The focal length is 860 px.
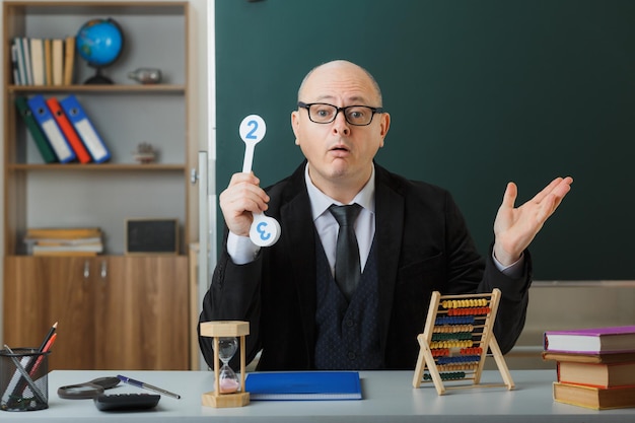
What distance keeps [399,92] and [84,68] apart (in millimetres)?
2748

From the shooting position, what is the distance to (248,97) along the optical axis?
9.48ft

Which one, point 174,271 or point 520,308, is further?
point 174,271

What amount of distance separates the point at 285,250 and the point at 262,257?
0.58ft

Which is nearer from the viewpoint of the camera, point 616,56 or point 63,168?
point 616,56

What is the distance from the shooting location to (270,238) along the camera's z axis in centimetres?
172

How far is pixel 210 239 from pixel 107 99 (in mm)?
2496

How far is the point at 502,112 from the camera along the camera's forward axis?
116 inches

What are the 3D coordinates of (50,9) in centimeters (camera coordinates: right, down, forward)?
(-157, -119, 505)

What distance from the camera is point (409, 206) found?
2379 millimetres

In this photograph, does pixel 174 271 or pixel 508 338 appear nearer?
pixel 508 338

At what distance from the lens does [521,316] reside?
202 centimetres

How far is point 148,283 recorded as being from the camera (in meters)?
4.79

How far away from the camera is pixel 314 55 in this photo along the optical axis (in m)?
2.91

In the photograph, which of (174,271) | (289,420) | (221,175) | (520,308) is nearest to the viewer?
(289,420)

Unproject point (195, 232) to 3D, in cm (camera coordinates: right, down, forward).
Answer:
(-72, 12, 504)

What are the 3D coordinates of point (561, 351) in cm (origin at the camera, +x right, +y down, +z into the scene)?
(43, 25, 152)

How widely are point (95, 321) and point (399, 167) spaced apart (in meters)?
2.50

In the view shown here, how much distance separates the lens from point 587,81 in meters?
2.96

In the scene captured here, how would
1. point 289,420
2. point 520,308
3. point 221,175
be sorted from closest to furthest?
point 289,420 → point 520,308 → point 221,175

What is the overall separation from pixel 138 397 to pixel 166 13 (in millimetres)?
4048

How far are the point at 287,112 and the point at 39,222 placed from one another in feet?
9.02

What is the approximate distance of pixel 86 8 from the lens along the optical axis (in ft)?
16.5
